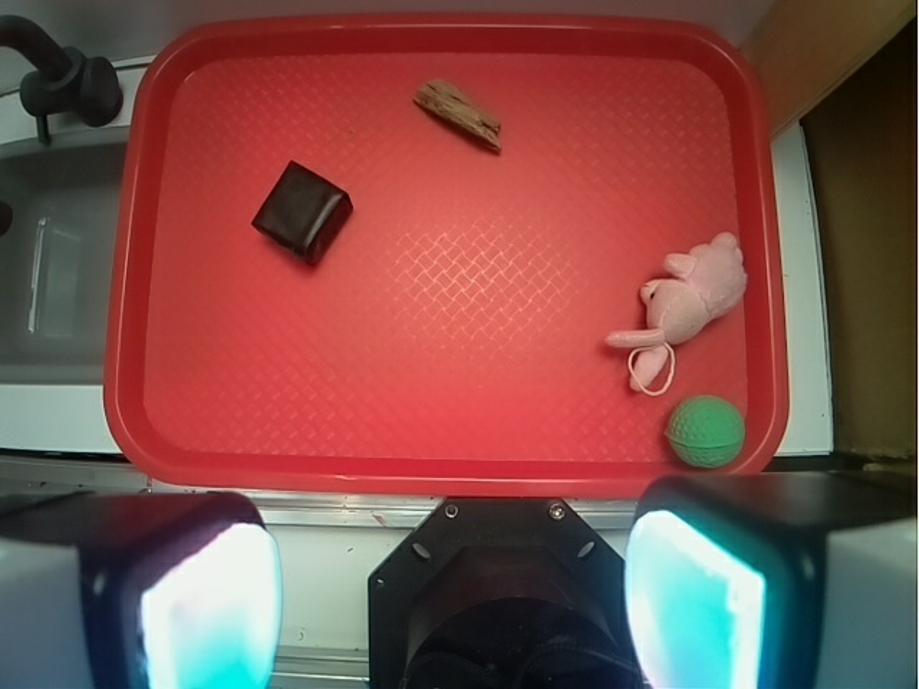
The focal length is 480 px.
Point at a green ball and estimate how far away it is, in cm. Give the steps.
Position in the image: (705, 432)
Opposite edges: (668, 425), (744, 438)
Apparent size = sqrt((744 - 668)^2 + (438 - 425)^2) = 77 px
Actual size ≈ 4.2 cm
Distance from the camera = focal length * actual size / apparent size = 480 * 4.2 / 77 = 26.2 cm
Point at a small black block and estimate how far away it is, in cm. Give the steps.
Position in the image: (305, 213)
Opposite edges: (270, 191), (336, 234)
Apparent size = sqrt((336 - 270)^2 + (234 - 191)^2) = 79 px
Actual size ≈ 4.6 cm
Distance from the camera = focal length * actual size / apparent size = 480 * 4.6 / 79 = 27.9 cm
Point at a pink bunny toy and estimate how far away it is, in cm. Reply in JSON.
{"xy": [691, 299], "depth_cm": 26.8}
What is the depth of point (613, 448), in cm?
28.7
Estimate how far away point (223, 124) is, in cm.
30.2
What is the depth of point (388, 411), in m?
0.287
